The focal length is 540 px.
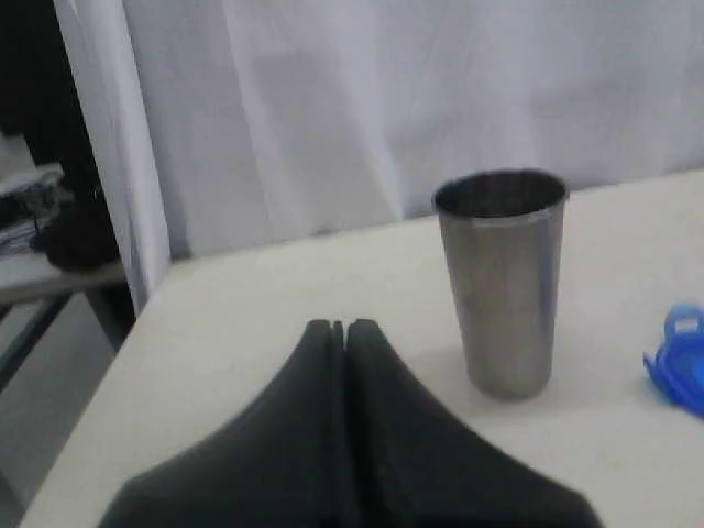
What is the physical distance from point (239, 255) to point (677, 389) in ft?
1.602

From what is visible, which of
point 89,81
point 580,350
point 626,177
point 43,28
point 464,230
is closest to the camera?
point 464,230

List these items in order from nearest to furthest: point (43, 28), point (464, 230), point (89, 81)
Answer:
point (464, 230)
point (89, 81)
point (43, 28)

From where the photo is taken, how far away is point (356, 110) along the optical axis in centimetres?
64.0

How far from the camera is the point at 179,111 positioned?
628 mm

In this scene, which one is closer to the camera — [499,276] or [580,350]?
[499,276]

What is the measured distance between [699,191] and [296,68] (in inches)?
18.49

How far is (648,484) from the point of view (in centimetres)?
31.4

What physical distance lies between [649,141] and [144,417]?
639 mm

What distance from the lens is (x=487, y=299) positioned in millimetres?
363

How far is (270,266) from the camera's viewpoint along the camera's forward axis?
2.119 feet

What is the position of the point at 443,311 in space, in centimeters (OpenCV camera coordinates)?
(8.7, 6.7, 49.9)

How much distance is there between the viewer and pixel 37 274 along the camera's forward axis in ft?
2.852

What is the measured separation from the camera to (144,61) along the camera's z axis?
0.602 m

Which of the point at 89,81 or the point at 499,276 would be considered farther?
the point at 89,81

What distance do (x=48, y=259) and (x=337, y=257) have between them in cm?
52.2

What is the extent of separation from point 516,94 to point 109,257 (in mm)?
653

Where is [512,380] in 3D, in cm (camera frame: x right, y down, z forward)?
(11.7, 10.1, 39.2)

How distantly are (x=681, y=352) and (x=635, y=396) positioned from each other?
0.057 m

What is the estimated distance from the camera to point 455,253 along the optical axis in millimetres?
359

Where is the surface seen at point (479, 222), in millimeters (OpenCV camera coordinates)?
(79, -10, 333)

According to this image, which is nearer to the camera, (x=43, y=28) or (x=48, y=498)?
(x=48, y=498)

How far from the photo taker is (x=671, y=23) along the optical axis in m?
0.614
